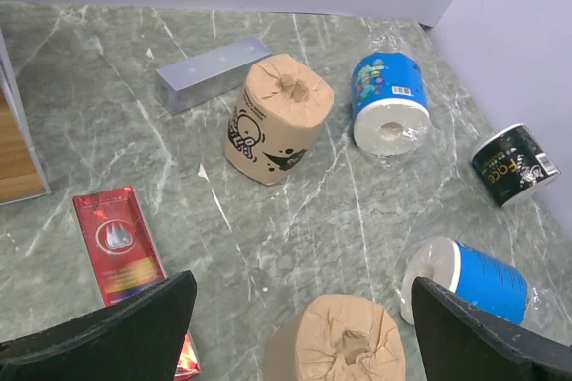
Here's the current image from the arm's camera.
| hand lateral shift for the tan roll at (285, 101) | left by 0.031 m |
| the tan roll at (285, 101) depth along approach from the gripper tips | 0.295 m |
